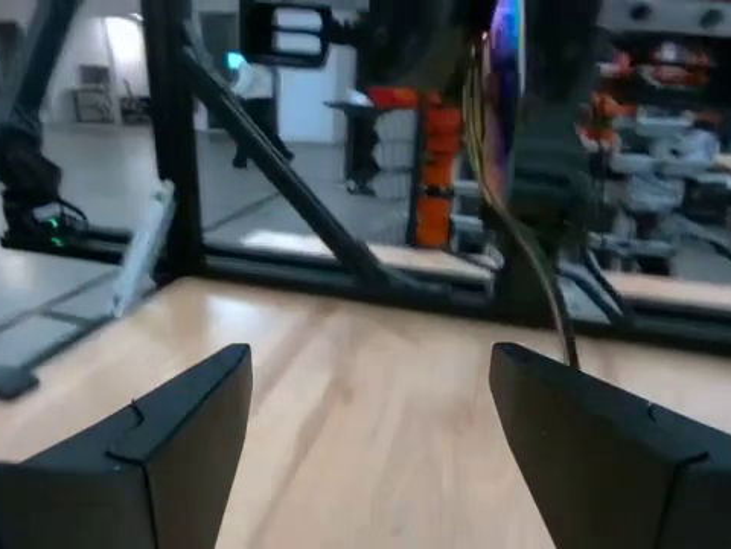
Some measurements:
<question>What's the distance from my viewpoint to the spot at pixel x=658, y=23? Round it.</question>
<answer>17 cm</answer>
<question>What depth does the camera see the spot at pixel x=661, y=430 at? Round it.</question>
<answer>7 cm</answer>
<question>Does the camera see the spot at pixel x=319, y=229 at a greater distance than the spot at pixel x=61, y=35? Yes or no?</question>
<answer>no</answer>
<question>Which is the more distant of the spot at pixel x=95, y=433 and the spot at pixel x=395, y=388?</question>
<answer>the spot at pixel x=395, y=388</answer>
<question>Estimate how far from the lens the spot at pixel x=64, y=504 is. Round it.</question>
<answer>4 cm</answer>
